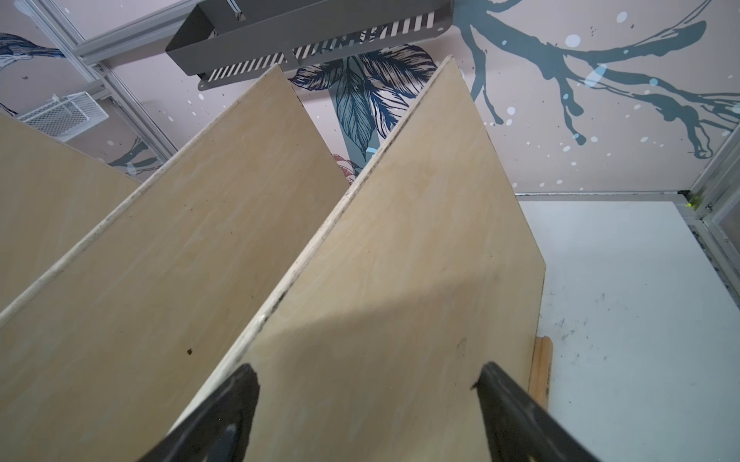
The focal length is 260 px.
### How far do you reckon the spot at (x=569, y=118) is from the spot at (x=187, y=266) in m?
0.577 m

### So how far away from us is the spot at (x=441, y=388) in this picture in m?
0.187 m

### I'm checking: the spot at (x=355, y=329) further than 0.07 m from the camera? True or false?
true

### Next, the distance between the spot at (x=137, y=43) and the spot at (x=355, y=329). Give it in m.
0.704 m

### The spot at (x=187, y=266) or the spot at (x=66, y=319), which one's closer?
the spot at (x=66, y=319)

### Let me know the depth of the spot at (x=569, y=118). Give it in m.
0.443 m

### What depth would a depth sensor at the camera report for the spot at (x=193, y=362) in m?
0.189 m

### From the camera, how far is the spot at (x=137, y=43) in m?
0.513 m

